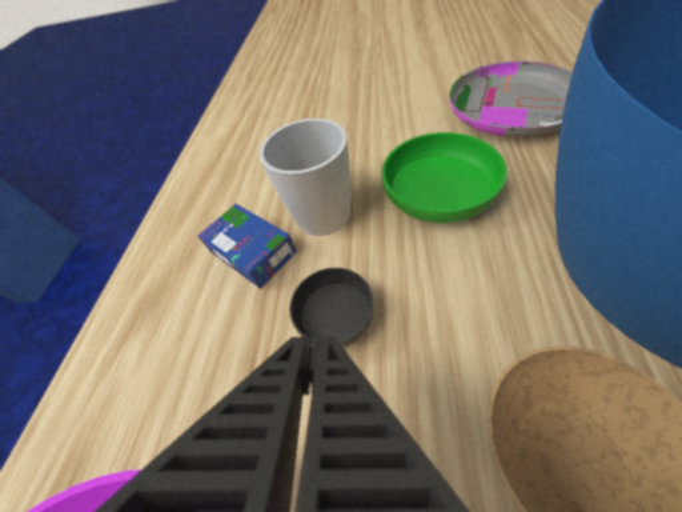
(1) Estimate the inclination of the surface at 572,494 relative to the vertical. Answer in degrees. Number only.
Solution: 90
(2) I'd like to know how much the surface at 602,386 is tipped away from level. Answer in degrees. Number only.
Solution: 56
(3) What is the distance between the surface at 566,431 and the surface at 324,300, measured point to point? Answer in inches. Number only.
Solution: 5.9
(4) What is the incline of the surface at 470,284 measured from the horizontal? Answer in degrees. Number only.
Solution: 0
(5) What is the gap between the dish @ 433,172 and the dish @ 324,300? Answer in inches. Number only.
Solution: 2.6
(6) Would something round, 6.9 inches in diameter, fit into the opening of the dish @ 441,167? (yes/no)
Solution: no
